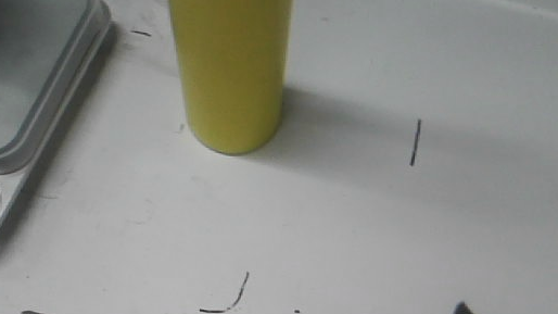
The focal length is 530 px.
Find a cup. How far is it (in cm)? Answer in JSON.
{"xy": [229, 17], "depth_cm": 24.5}
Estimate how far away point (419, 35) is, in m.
0.40
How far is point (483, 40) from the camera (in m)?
0.40
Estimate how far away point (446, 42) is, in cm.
40.0
